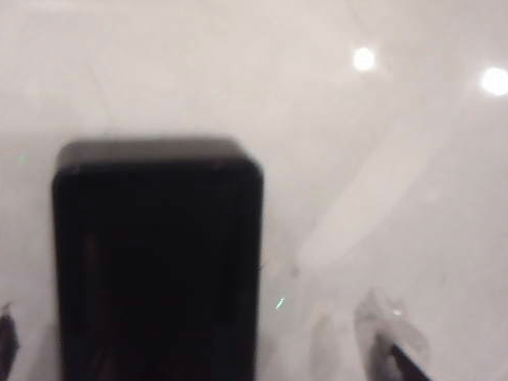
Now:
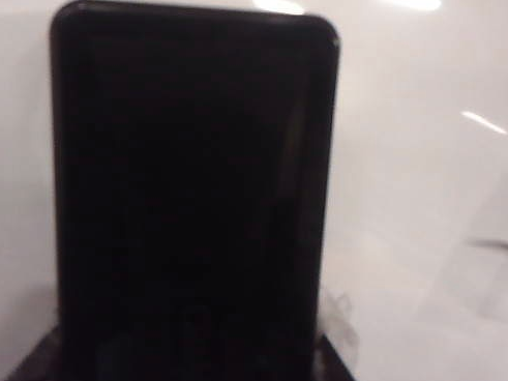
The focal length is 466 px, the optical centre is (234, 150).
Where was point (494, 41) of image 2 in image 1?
out of view
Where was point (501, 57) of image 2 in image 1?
out of view
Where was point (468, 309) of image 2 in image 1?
out of view
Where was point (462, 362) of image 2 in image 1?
out of view
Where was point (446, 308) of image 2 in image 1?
out of view
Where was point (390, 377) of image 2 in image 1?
out of view
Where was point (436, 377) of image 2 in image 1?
out of view
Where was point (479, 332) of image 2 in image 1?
out of view
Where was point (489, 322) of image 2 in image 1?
out of view
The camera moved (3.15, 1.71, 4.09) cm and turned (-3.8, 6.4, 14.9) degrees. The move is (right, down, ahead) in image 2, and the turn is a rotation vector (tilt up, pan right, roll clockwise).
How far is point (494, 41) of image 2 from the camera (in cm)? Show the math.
In image 1: out of view, so can't triangulate
Depth by eye ≈ 15.7 cm
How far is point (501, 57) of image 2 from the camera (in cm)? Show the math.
In image 1: out of view, so can't triangulate
Depth by eye ≈ 16.1 cm
